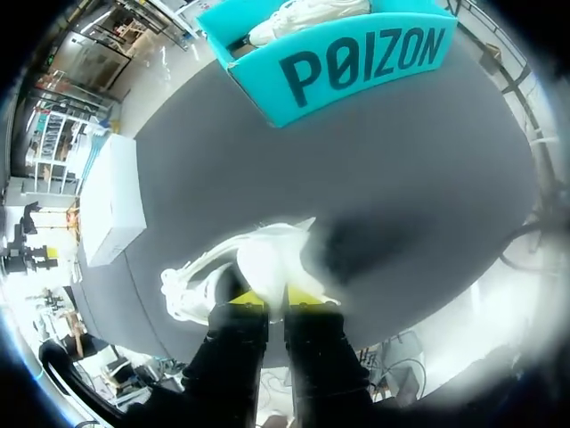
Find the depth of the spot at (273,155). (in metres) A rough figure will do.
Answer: 0.29
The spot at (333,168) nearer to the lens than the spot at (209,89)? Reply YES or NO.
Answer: YES
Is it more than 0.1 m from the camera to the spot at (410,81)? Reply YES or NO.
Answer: YES
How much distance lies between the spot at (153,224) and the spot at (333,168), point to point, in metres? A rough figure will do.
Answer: 0.41
